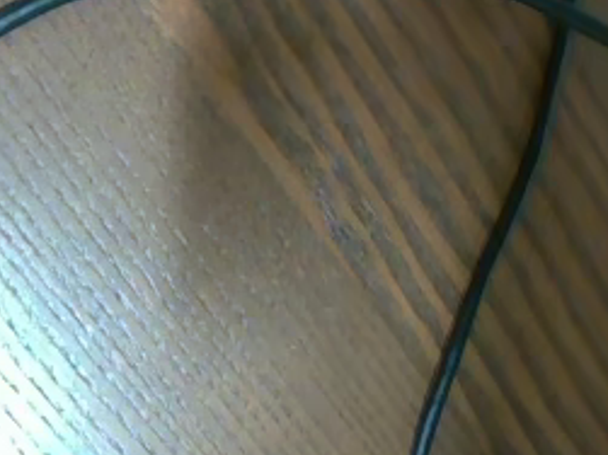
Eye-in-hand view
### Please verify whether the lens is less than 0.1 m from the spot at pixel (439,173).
Nope

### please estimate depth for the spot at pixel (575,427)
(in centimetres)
Around 21.8 cm

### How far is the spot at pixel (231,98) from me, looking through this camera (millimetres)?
Around 191 mm

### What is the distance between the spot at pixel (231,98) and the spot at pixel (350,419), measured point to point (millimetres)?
Around 88 mm

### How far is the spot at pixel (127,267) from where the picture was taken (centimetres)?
Around 19.3 cm

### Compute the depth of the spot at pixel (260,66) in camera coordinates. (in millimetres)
Around 191 mm

